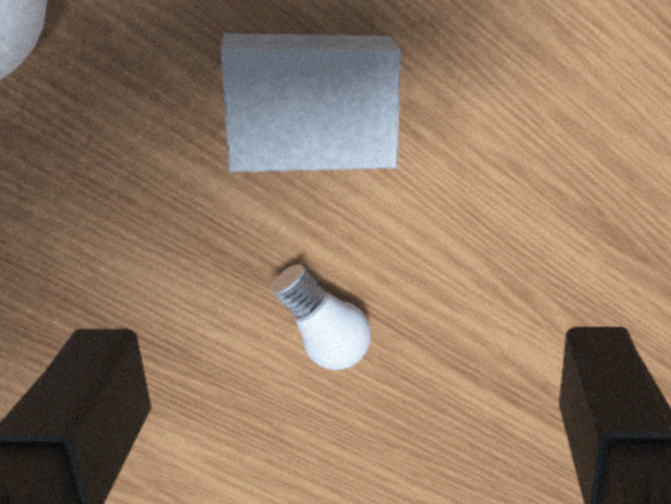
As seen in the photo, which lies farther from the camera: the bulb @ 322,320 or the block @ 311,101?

the bulb

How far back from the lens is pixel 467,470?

approximately 15.2 in

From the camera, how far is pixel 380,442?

approximately 14.6 in

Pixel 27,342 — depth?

approximately 12.9 in

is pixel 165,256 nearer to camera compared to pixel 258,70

no

